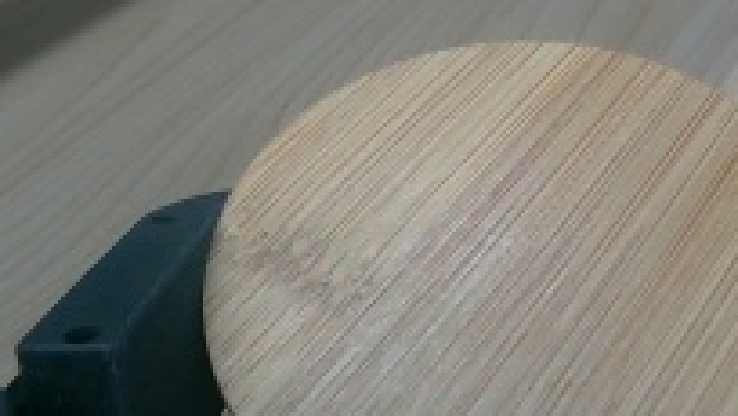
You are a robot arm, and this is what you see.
**Question:** So how far away from us is the point at (x=678, y=258) in this picture?
**Answer:** approximately 79mm

**Question:** So how far away from us is the point at (x=428, y=153) in this picture?
**Answer:** approximately 92mm

**Question:** So how far away from us is the point at (x=555, y=385) in this picture?
**Answer:** approximately 72mm

**Question:** So how far away from us is the point at (x=486, y=247) in this picture?
**Answer:** approximately 83mm

